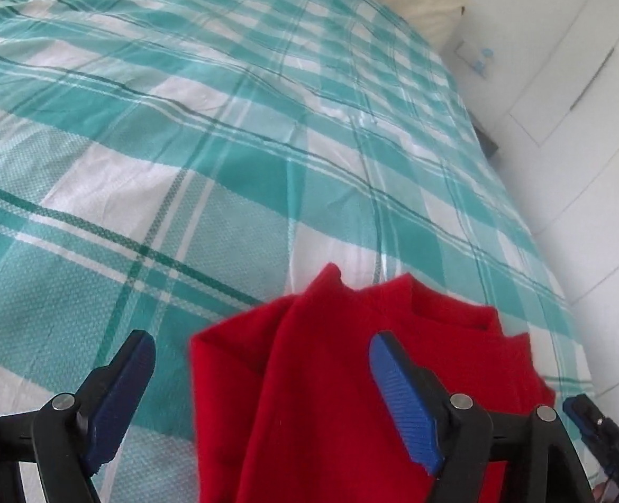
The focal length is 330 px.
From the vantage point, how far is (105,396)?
0.065m

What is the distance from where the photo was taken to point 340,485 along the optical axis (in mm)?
142

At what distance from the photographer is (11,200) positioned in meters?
0.139

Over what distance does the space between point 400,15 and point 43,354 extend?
1.517 metres

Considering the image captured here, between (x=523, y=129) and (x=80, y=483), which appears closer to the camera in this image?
(x=80, y=483)

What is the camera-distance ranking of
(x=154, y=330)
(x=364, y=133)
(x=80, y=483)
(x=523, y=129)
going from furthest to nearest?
(x=523, y=129) → (x=364, y=133) → (x=154, y=330) → (x=80, y=483)

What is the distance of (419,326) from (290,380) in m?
0.128

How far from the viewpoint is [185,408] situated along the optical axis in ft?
0.481

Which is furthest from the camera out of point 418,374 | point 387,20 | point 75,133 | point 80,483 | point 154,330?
point 387,20

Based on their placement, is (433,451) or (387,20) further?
(387,20)

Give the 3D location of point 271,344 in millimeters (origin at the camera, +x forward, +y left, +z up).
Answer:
(178, 21, -52)

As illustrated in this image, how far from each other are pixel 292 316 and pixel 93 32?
46.0cm

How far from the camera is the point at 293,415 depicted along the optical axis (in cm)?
15.4

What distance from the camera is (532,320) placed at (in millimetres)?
380

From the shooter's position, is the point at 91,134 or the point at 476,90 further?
the point at 476,90

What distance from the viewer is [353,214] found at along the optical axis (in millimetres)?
294

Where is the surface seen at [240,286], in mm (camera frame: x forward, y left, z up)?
(203, 43, -22)

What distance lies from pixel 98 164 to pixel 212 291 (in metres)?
0.123

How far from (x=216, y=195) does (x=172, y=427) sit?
0.159 m

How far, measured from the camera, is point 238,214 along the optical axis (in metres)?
0.231

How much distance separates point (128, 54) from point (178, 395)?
386 mm

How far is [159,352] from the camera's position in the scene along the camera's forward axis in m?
0.153

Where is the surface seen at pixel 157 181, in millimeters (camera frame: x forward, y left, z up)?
(205, 104, 49)
